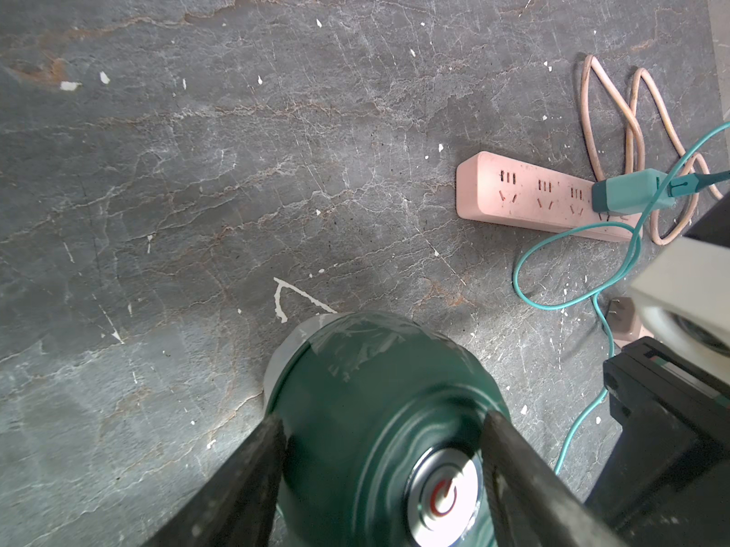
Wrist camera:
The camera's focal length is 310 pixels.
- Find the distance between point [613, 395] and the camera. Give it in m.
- 0.121 meters
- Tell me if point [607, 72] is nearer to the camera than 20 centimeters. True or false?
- False
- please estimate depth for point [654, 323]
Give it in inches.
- 4.5 inches
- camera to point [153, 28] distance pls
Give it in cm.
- 16.1 centimeters
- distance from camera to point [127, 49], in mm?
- 157 millimeters
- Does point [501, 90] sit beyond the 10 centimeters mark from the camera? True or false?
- True
